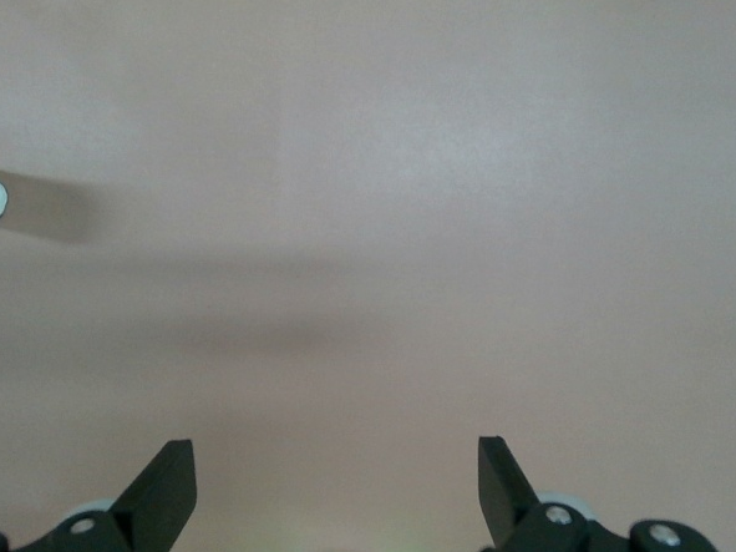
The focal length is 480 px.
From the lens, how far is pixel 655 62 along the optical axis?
61.3cm

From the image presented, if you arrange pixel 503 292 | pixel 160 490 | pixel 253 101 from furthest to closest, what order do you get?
pixel 503 292, pixel 253 101, pixel 160 490

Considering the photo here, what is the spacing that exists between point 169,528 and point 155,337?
23.50 inches

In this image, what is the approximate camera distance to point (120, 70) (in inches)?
24.10

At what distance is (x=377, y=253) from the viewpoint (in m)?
0.654

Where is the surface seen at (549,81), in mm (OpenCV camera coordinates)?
(235, -251, 617)

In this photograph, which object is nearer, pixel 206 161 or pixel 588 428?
pixel 206 161

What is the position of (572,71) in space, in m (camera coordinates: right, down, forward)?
(0.264, -0.264, 0.614)

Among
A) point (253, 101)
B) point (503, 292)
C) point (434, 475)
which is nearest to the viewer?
point (253, 101)

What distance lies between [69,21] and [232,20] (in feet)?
0.678

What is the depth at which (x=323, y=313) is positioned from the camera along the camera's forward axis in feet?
2.193

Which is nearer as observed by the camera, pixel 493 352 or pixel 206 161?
pixel 206 161

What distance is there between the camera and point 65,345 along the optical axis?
2.215 feet

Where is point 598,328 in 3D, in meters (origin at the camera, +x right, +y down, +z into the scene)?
(0.323, 0.073, 0.673)

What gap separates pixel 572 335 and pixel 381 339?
0.268 m

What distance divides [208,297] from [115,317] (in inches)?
5.32

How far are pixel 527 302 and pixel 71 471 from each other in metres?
0.705

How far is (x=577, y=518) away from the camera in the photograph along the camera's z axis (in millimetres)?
102

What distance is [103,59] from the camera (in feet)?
2.002

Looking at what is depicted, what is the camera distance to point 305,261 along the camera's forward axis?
2.152 ft

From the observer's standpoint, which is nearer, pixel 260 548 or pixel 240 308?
pixel 240 308

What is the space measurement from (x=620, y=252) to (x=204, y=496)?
692 millimetres

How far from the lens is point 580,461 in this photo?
70.8 centimetres
